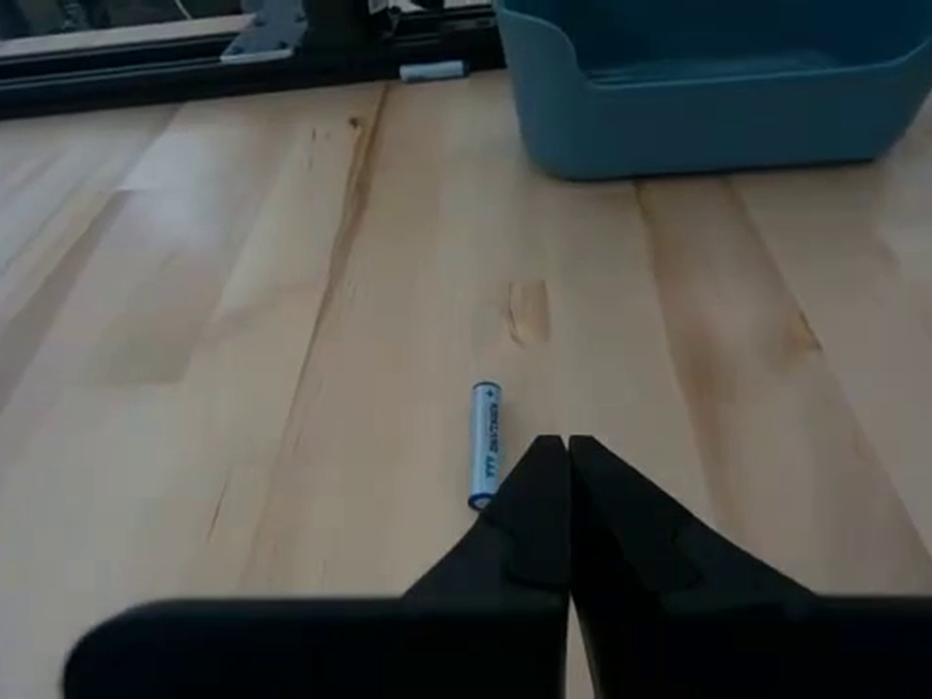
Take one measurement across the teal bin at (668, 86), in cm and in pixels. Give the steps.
True size ≈ 17.3 cm
Edge pixels: (515, 90), (929, 90)
Apparent size = 929 - 515 = 414 px
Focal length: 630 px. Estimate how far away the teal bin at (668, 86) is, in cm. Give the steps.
Distance from the camera = focal length × true size / apparent size = 630 × 17.3 / 414 = 26.3 cm
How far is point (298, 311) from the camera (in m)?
0.256
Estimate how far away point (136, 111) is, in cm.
42.2
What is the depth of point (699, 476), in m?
0.185
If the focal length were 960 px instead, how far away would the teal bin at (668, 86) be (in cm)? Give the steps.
Distance from the camera = focal length × true size / apparent size = 960 × 17.3 / 414 = 40.1 cm
